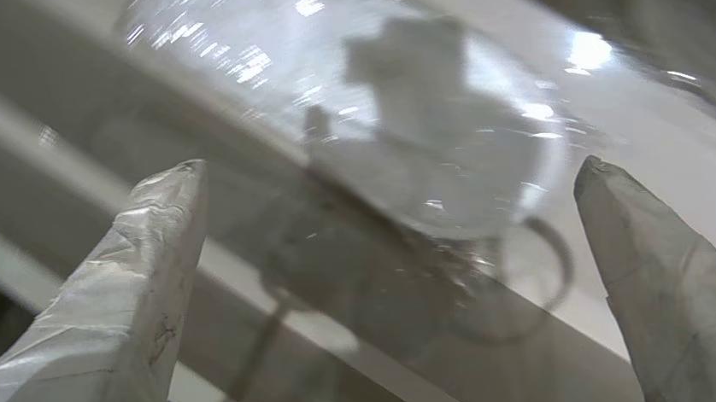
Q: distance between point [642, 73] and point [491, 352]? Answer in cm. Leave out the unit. 19.5
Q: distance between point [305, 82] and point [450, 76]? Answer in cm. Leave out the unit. 9.1
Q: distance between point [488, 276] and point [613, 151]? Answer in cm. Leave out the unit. 11.1
